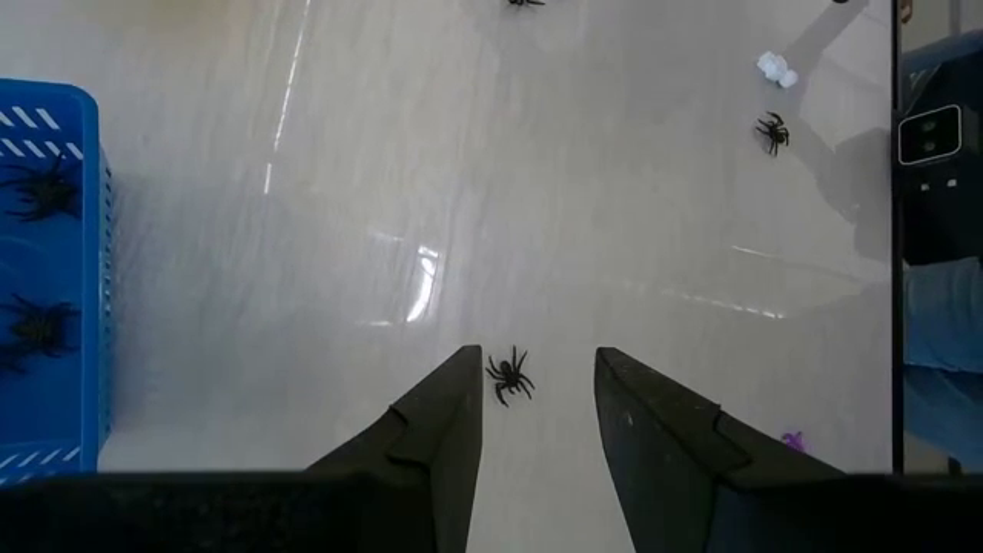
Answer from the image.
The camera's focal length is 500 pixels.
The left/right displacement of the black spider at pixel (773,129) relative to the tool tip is 0.208m right.
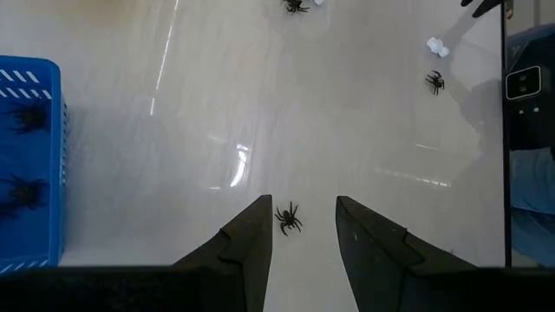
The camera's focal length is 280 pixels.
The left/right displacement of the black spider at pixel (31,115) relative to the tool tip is 0.210m left.
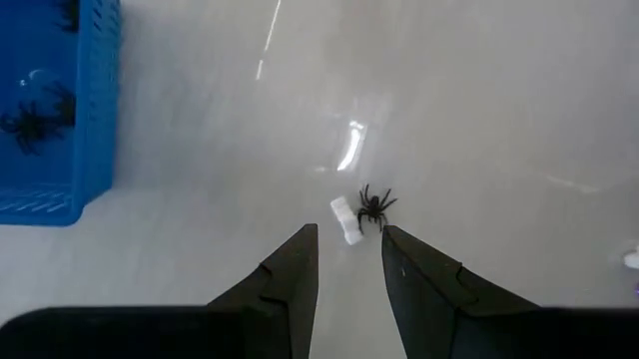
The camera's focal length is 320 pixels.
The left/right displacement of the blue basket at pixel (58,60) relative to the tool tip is 0.176m left.
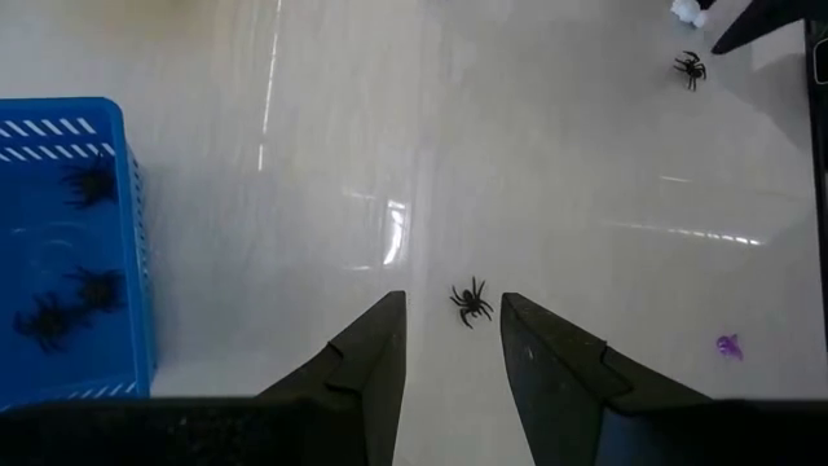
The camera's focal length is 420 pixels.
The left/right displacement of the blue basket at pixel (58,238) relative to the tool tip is 0.209m left.
